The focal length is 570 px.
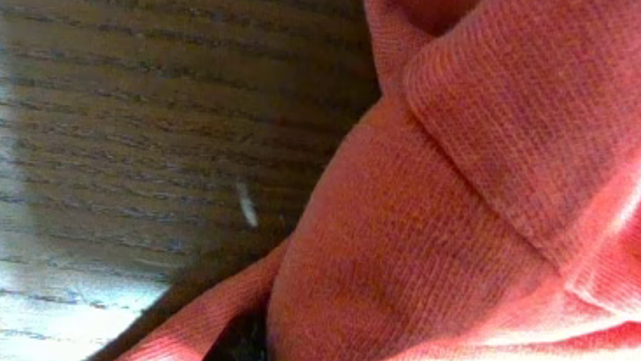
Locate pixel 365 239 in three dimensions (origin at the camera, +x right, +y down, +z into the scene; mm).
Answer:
(6, 8, 79)

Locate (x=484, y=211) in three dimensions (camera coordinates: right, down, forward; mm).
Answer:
(22, 4, 78)

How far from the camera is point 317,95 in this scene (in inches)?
3.52

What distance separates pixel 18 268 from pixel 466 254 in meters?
0.07

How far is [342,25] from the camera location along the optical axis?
0.09m

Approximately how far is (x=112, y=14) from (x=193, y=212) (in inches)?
1.32

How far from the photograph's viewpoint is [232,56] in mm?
84

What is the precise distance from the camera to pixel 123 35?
0.08m

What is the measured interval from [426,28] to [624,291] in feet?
0.18

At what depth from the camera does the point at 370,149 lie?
0.08 metres

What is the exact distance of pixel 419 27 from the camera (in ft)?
0.27

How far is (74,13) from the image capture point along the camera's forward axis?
3.05 inches

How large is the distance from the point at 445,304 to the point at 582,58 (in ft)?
0.12

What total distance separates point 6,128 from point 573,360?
0.349 ft

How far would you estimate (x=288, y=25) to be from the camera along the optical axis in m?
0.08

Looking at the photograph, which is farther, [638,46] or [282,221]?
[282,221]

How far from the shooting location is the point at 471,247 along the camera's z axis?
3.10 inches

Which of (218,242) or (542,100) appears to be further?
(218,242)

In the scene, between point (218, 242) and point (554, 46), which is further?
point (218, 242)

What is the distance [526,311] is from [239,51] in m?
0.06

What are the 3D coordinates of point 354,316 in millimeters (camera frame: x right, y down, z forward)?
(5, 19, 80)
